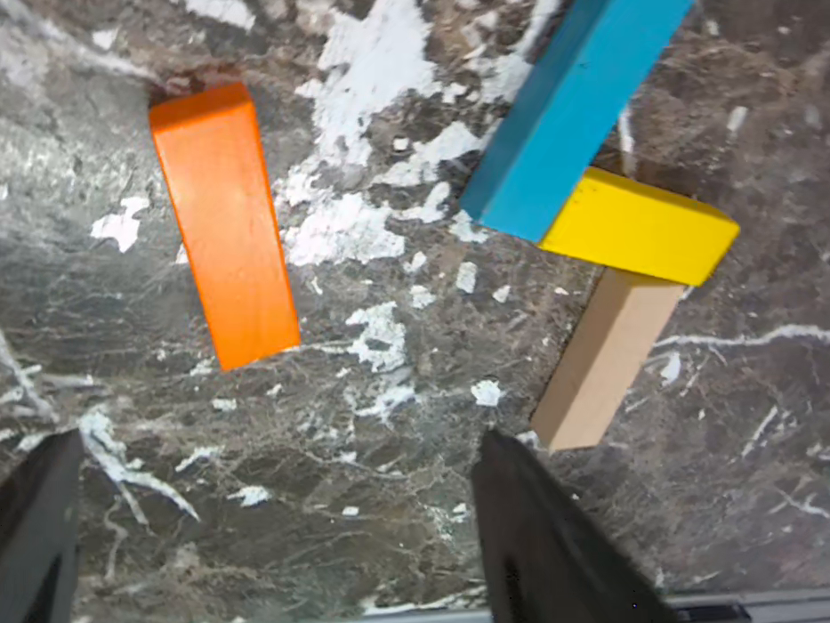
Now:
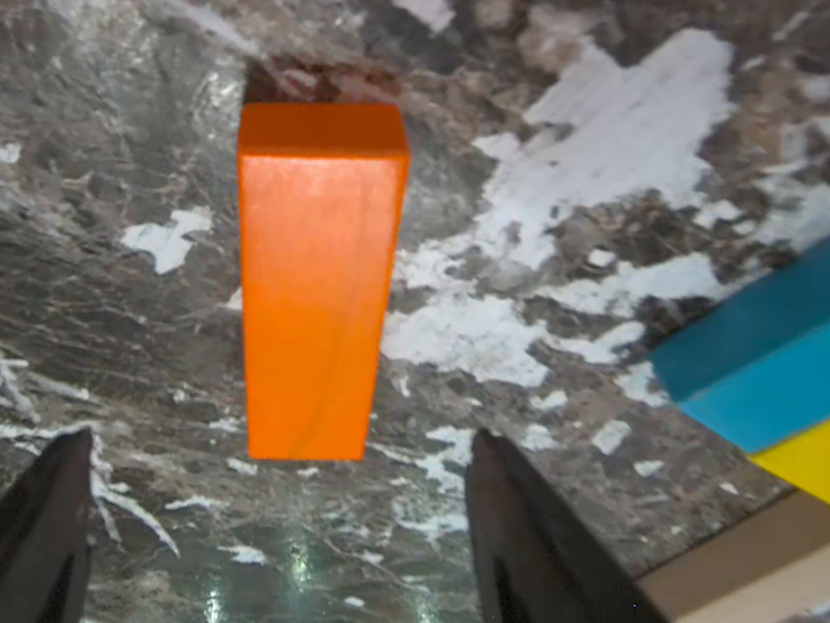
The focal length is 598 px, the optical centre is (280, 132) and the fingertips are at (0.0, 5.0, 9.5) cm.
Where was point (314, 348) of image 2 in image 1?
[238, 270]
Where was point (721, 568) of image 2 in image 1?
[579, 353]
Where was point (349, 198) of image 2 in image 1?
[226, 143]
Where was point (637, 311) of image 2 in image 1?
[439, 174]
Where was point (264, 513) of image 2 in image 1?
[254, 444]
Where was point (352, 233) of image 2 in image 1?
[235, 166]
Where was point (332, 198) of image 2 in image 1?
[215, 146]
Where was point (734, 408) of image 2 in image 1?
[509, 212]
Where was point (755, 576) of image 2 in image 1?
[598, 348]
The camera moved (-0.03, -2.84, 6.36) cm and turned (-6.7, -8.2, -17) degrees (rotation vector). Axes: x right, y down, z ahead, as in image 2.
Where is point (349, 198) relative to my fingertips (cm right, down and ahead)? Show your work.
In image 1: (226, 143)
Lens distortion: small
With the camera's turn undone = (226, 143) rotated by (6.7, 8.2, 17) degrees = (320, 70)
Disparity in y = 70 − 198 = -128 px
Pixels from centre = 70 − 132 = -62 px
Depth = (focal length × move down − pixels from centre × move ahead) ÷ disparity = (598 × (-2.84) − (-62) × 6.36) ÷ (-128) = (-1698.32 − (-394.32)) ÷ (-128) = -1304 ÷ (-128) = 10.2 cm
Right of the camera = (x − centre x) × depth ÷ focal length = (349 − 280) × 10.2 ÷ 598 = 1.2 cm
Down from the camera = (y − centre y) × depth ÷ focal length = (198 − 132) × 10.2 ÷ 598 = 1.1 cm
From the fingertips = (right, down, depth) − fingertips = (1.2, 1.1, 10.2) − (0.0, 5.0, 9.5) = (1.2, -3.9, 0.7) cm
If I closed now, would that point be between the fingertips? no
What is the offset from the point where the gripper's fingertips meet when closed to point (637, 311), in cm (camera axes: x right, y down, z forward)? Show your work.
In image 1: (439, 174)
Lens distortion: small
With the camera's turn undone = (439, 174) rotated by (6.7, 8.2, 17) degrees = (522, 165)
Disparity in y = 165 − 311 = -146 px
Pixels from centre = 165 − 132 = 33 px
Depth = (focal length × move down − pixels from centre × move ahead) ÷ disparity = (598 × (-2.84) − 33 × 6.36) ÷ (-146) = (-1698.32 − 209.88) ÷ (-146) = -1908.2 ÷ (-146) = 13.1 cm
Right of the camera ≈ 7.9 cm
Down from the camera ≈ 3.7 cm
From the fingertips = (right, down, depth) − fingertips = (7.9, 3.7, 13.1) − (0.0, 5.0, 9.5) = (7.9, -1.3, 3.6) cm
If I closed now, would that point be between the fingertips? no
